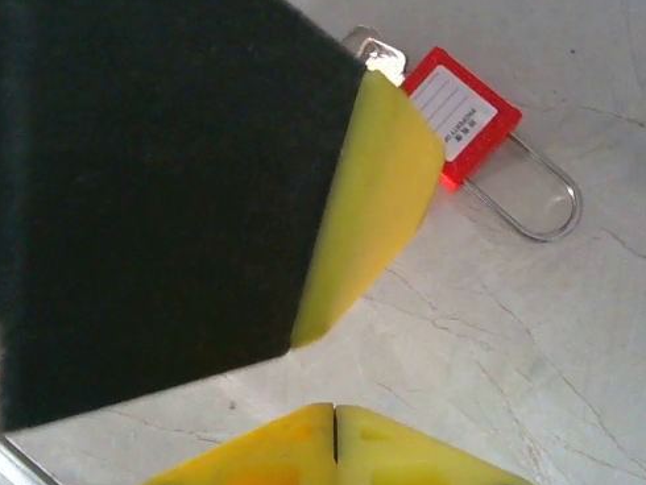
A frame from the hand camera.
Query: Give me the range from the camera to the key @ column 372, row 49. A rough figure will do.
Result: Looking through the camera, the key @ column 372, row 49 is about 9 inches away.
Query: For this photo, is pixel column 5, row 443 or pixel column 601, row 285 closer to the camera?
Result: In the comparison between pixel column 5, row 443 and pixel column 601, row 285, the closer to the camera is pixel column 601, row 285.
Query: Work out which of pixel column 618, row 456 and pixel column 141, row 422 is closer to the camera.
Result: When pixel column 618, row 456 and pixel column 141, row 422 are compared by distance to the camera, the closer is pixel column 618, row 456.
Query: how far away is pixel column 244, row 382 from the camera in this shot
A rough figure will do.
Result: The distance between the lens and pixel column 244, row 382 is 9 inches.
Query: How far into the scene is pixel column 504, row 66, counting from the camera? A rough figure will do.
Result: By my estimate, pixel column 504, row 66 is 9 inches from the camera.
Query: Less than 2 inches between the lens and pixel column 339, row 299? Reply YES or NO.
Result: NO
